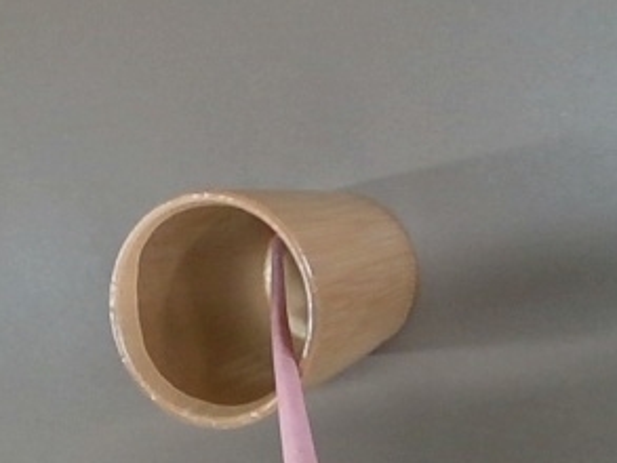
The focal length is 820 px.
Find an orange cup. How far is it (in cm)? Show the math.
Position in the image: (340, 268)
Endpoints: (264, 192), (264, 417)
Span in the image = 417 - 192 = 225 px
Actual span ~ 7.6 cm
Distance = focal length * actual span / span in the image = 820 * 7.6 / 225 = 27.7 cm
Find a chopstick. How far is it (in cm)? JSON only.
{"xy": [291, 411], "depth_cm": 23.2}
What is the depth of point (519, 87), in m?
0.358
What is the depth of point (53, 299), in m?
0.463
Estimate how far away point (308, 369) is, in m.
0.270
